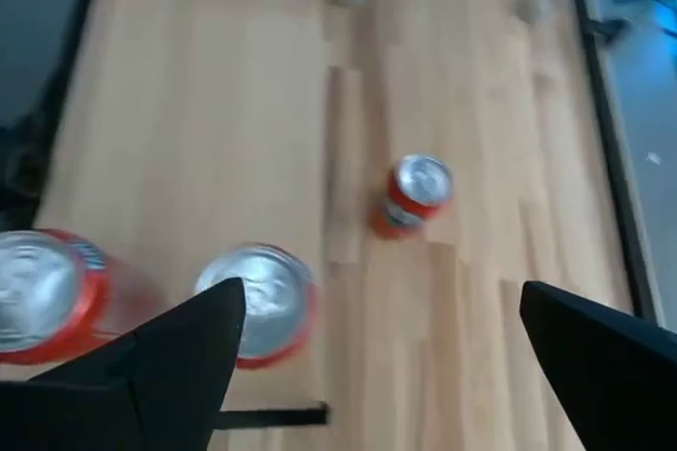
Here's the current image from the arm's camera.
how far do I still have to push forward to be even with the tall can at column 44, row 298
Measure in inches.
Answer:
About 2.4 inches.
is the tall can at column 44, row 298 on the gripper's right side
Answer:
No
In the image seen by the wrist camera, must the arm shift upward or downward to aim at the tall can at column 44, row 298?
Answer:
Needs to go down.
